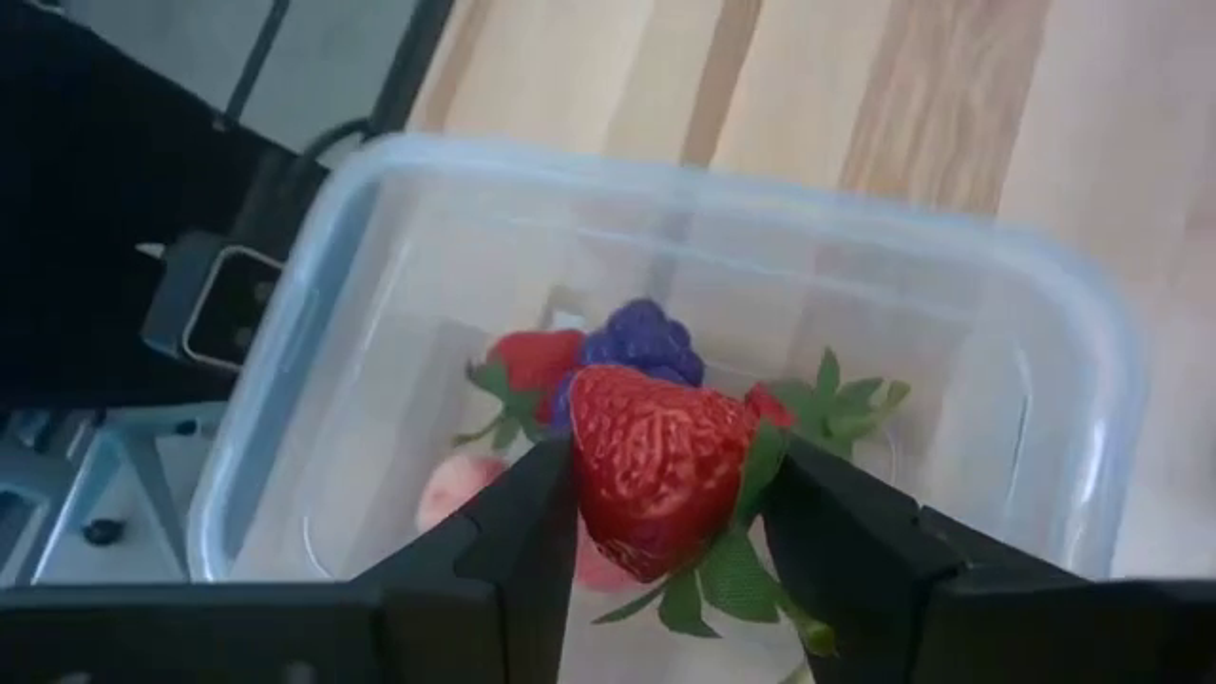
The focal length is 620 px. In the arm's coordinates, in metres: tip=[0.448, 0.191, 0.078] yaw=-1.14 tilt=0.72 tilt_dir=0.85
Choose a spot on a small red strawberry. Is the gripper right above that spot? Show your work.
Small red strawberry: pixel (534, 354)
Spot straight below the gripper: (672, 450)
Offset right in the image: about -0.053 m
Offset up in the image: about 0.035 m
Image right, in the arm's axes = (cos(yaw), sin(yaw)) = (cos(-1.14), sin(-1.14)) = (0.418, -0.909)
Image up, in the arm's axes = (-sin(yaw), cos(yaw)) = (0.909, 0.418)
Move = offset right * image right + offset up * image up = -0.053 * (0.418, -0.909) + 0.035 * (0.909, 0.418) = (0.010, 0.063) m
Target = tip + move = (0.448, 0.191) + (0.010, 0.063) = (0.458, 0.254) m
Distance to move = sqrt(0.010^2 + 0.063^2) = 0.064 m
Lined up (within 0.02 m)? 0.064 >= 0.02, so no
